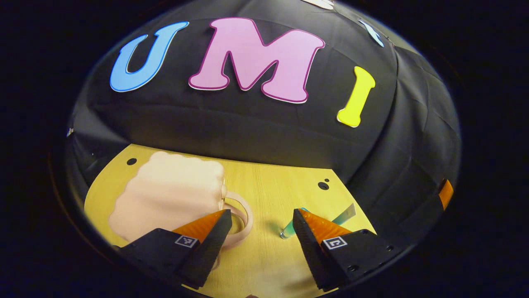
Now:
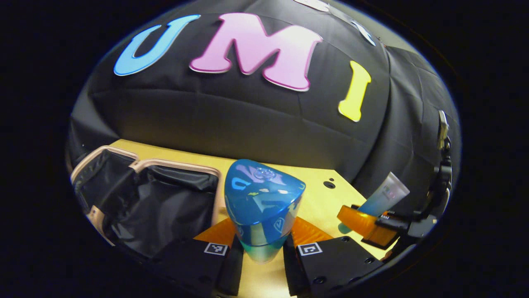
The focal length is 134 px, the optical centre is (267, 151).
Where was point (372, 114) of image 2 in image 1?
[373, 119]
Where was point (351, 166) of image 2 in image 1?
[348, 167]
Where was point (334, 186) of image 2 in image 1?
[327, 187]
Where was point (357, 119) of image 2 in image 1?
[356, 125]
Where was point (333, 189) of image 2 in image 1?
[326, 190]
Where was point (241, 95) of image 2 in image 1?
[241, 109]
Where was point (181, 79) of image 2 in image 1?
[180, 96]
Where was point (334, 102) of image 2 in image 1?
[333, 111]
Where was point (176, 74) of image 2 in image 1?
[175, 91]
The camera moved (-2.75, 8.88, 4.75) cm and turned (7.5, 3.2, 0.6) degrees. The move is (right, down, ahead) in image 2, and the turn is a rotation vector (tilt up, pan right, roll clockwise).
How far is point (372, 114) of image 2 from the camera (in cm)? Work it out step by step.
Same point in image 1: (373, 119)
Lens distortion: too large to triangulate
Estimated depth ≈ 46.4 cm
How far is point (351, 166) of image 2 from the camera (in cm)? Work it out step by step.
Same point in image 1: (348, 167)
Lens distortion: too large to triangulate
Estimated depth ≈ 62.4 cm
